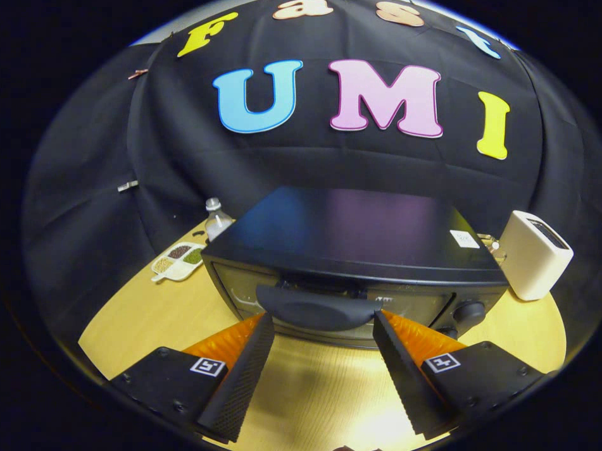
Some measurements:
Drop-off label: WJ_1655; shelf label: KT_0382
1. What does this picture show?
It shows a gripper in front of a black oven on a wooden table, with colorful letters on a dark cloth behind it.
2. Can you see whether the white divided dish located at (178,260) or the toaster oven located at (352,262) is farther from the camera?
The white divided dish.
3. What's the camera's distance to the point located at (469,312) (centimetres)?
12.9 centimeters.
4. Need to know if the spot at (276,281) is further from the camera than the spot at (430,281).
Yes.
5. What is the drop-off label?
The drop-off label is WJ_1655.
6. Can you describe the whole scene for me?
A black toaster oven sits on a light wooden table, with a gripper's two orange and black fingers reaching toward its front. To the left are a clear bottle and a white divided dish, and to the right is a white box-like object. Behind the table hangs a dark cloth with colorful letters on it.
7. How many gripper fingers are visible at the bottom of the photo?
Two
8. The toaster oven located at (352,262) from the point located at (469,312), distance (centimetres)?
13.2 centimeters.
